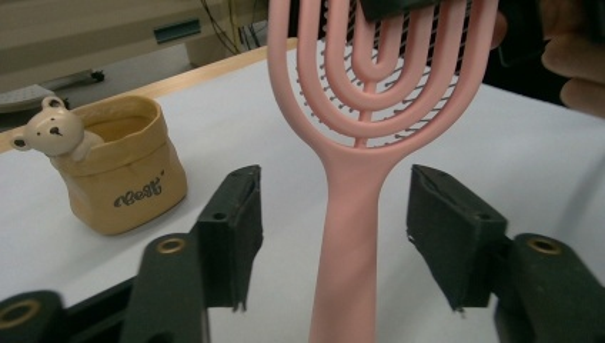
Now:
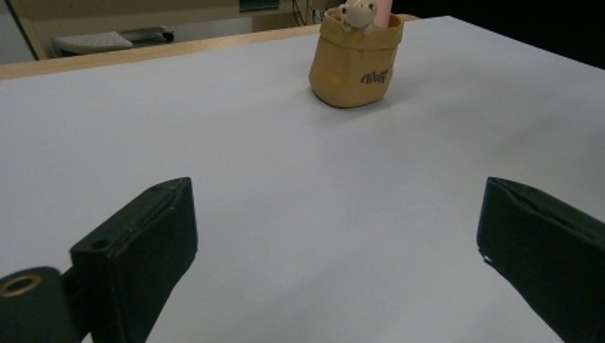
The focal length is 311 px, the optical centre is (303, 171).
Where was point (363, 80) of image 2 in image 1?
[118, 204]
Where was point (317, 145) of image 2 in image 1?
hidden
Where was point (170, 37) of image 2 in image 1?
[100, 77]
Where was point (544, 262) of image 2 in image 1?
on the gripper
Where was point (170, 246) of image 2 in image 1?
on the gripper
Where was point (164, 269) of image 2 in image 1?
on the gripper
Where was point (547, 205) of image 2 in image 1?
on the gripper
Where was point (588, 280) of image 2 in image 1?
on the gripper
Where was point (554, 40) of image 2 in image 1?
hidden
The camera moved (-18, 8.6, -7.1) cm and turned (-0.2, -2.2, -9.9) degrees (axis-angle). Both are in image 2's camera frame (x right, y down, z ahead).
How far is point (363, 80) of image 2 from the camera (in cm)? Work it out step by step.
Same point in image 1: (118, 204)
Lens distortion: small
Without the rotation = (118, 204) rotated by (0.2, 2.2, 9.9) degrees = (131, 172)
Disparity in x = 131 - 363 = -232 px
Pixels from centre = 131 - 303 = -172 px
Depth = (focal length · move right - pixels from centre · move ahead) / disparity = (311 · (-18) - (-172) · (-7.1)) / (-232) = (-5598 - 1221.2) / (-232) = -6819.2 / (-232) = 29.4 cm
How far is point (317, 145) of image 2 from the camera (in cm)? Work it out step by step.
Same point in image 1: hidden, so can't triangulate
Depth ≈ 26.4 cm
